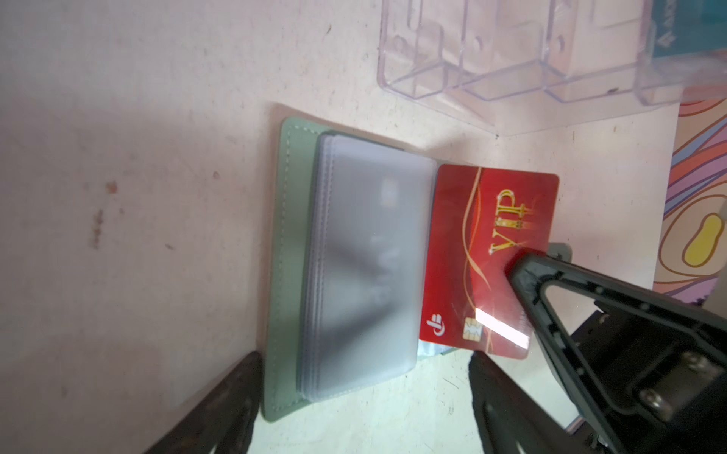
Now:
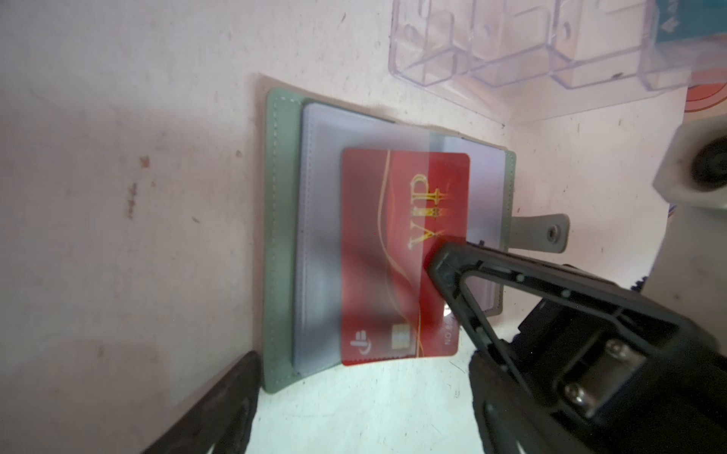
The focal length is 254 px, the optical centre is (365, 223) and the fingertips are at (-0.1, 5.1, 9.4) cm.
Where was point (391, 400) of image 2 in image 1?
[382, 421]
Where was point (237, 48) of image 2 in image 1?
[213, 64]
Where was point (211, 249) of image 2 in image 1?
[188, 277]
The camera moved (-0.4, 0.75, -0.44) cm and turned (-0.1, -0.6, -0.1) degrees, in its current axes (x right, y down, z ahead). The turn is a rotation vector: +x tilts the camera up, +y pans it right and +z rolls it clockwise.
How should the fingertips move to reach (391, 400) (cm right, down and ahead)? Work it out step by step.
In image 1: (382, 421)
Lens distortion: small
With the camera's turn undone = (382, 421) rotated by (0.1, 0.6, 0.1) degrees = (384, 420)
Disparity in y = 420 - 400 = 20 px
Pixels from centre = 420 - 223 = 197 px
Depth = (focal length * move down - pixels from centre * move ahead) / disparity = (254 * 0.75 - 197 * (-0.44)) / 20 = (190.5 - (-86.68)) / 20 = 277.18 / 20 = 13.9 cm
Right of the camera ≈ 1.4 cm
Down from the camera ≈ 9.1 cm
Offset = (right, down, depth) - fingertips = (1.4, 9.1, 13.9) - (-0.1, 5.1, 9.4) = (1.5, 4.0, 4.5) cm
Between the fingers? no
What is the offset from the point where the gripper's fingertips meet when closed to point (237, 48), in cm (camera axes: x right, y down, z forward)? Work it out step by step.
In image 1: (213, 64)
Lens distortion: small
With the camera's turn undone = (213, 64) rotated by (0.1, 0.6, 0.1) degrees = (217, 64)
Disparity in x = 217 - 237 = -20 px
Pixels from centre = 217 - 365 = -148 px
Depth = (focal length * move right - pixels from centre * move ahead) / disparity = (254 * (-0.4) - (-148) * (-0.44)) / (-20) = (-101.6 - 65.12) / (-20) = -166.72 / (-20) = 8.3 cm
Right of the camera ≈ -4.2 cm
Down from the camera ≈ -5.4 cm
Offset = (right, down, depth) - fingertips = (-4.2, -5.4, 8.3) - (-0.1, 5.1, 9.4) = (-4.1, -10.5, -1.1) cm
Between the fingers? no
